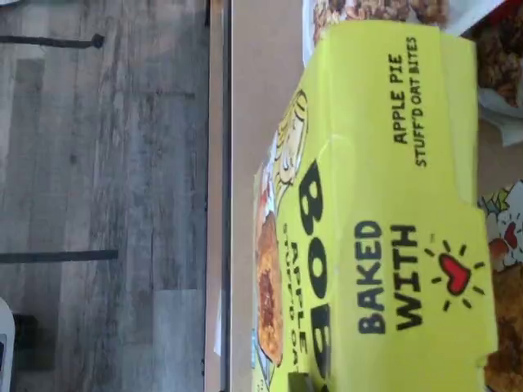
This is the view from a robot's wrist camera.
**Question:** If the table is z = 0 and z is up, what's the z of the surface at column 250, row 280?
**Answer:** About 0.0 cm.

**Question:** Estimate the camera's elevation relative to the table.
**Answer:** About 27.7 cm.

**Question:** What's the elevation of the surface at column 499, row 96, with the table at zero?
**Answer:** About 3.4 cm.

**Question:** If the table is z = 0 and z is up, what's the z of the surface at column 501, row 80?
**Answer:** About 4.2 cm.

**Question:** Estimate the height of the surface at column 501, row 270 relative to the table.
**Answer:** About 5.6 cm.

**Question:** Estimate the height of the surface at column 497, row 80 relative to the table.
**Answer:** About 4.0 cm.

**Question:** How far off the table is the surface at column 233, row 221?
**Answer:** About 0.0 cm.

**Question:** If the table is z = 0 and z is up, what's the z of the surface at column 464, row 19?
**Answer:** About 11.5 cm.

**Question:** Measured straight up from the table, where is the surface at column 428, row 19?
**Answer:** About 10.1 cm.

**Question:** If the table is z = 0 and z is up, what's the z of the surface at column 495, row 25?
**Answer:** About 4.9 cm.

